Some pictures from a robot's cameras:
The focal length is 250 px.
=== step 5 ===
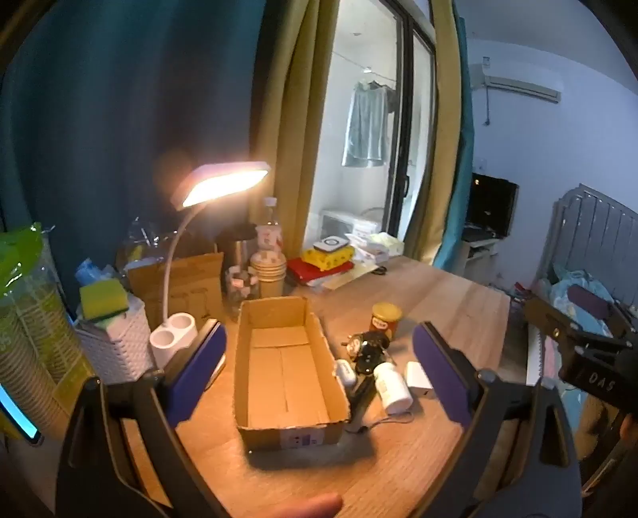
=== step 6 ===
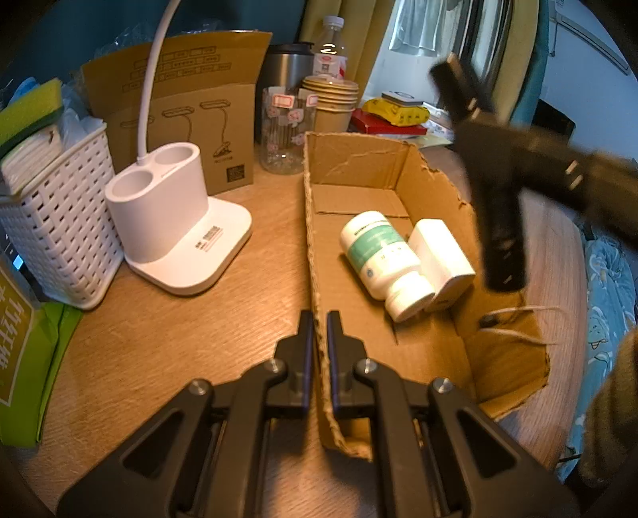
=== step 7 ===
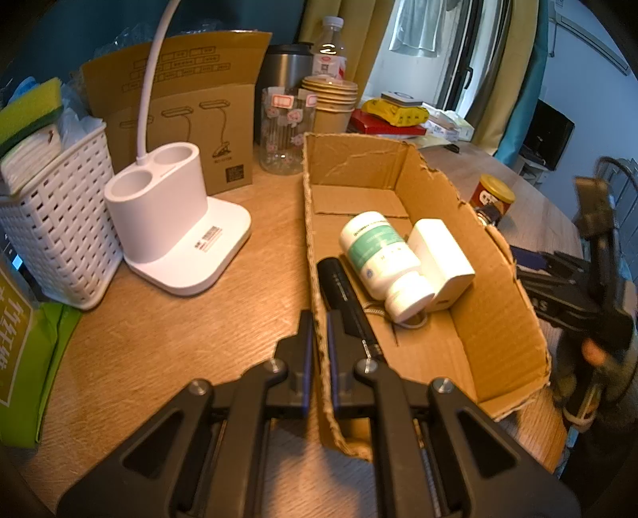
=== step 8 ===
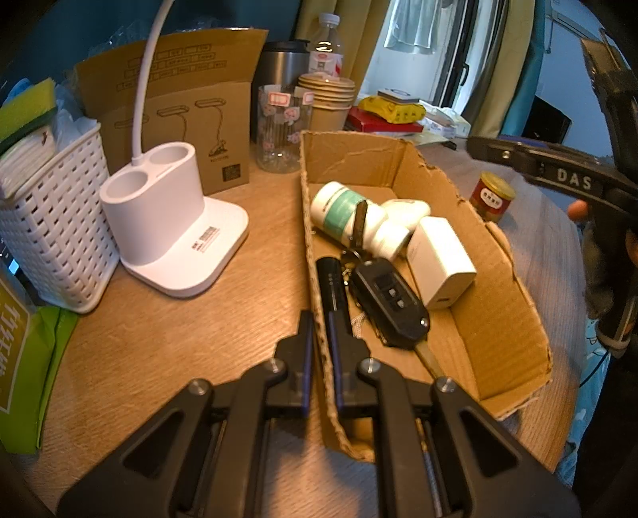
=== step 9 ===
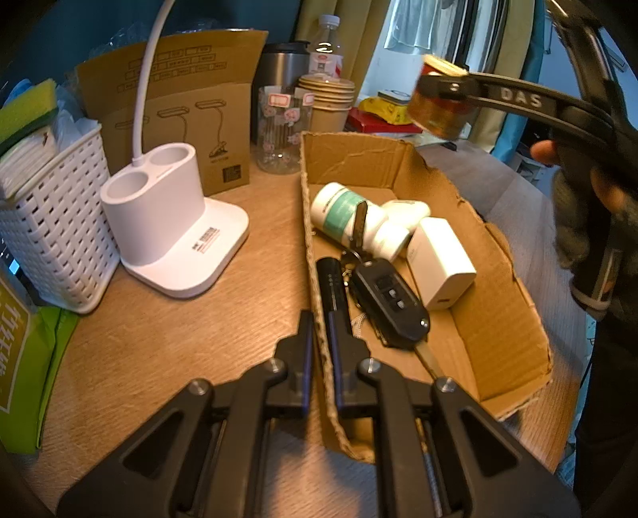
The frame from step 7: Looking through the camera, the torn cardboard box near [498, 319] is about 12.5 centimetres away.
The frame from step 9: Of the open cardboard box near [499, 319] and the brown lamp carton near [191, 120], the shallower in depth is the open cardboard box.
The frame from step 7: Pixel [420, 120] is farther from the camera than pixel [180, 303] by 26.8 centimetres.
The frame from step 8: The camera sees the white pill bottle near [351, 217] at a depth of 18.2 centimetres.
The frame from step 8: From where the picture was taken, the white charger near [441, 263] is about 15.0 centimetres away.
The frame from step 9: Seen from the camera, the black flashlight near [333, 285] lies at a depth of 15.8 centimetres.
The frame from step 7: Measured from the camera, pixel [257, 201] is 24.4 centimetres away.
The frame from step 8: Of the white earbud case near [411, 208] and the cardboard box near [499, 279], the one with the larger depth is the white earbud case.
